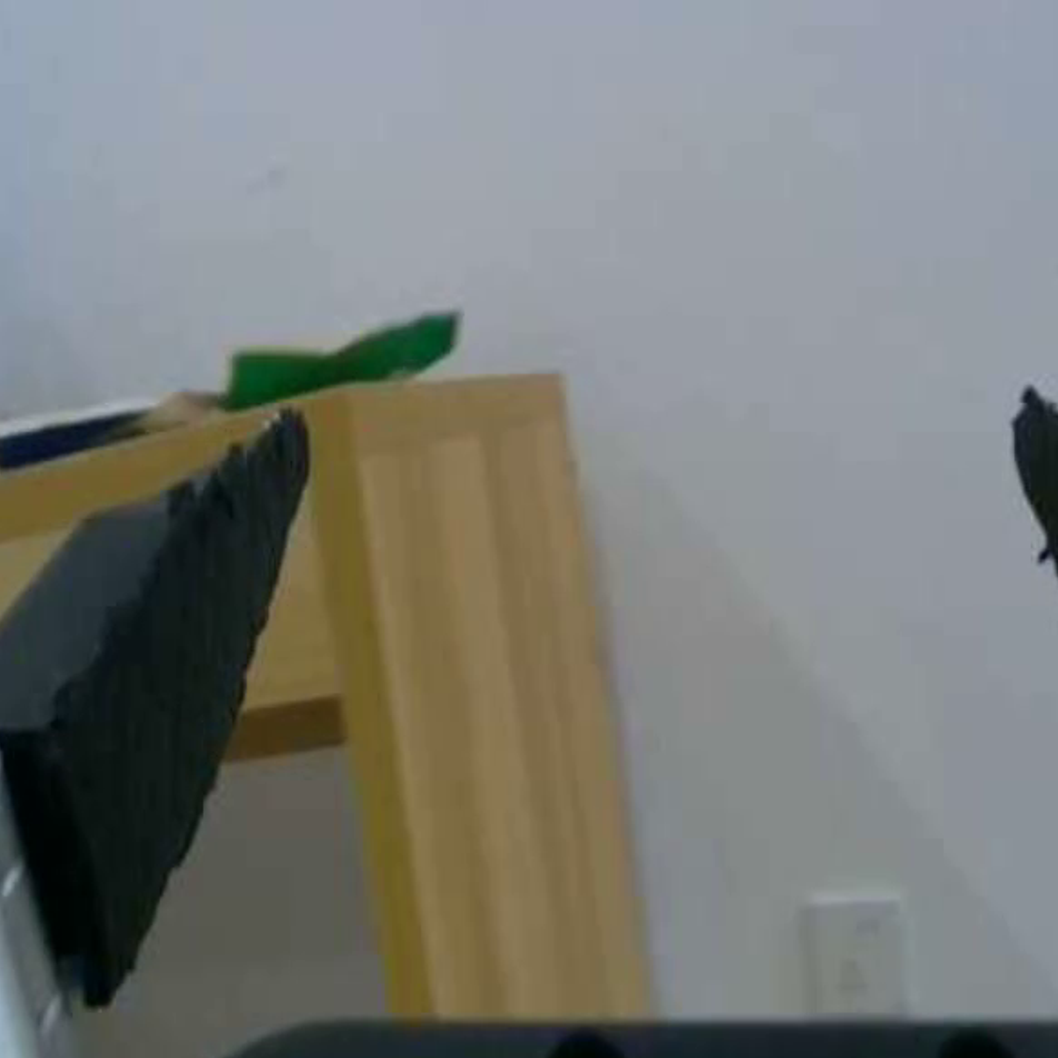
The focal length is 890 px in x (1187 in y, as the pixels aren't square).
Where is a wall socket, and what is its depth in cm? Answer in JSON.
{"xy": [852, 930], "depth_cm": 80.4}
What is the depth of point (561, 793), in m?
0.606
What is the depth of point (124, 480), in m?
0.393
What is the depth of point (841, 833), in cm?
80.4
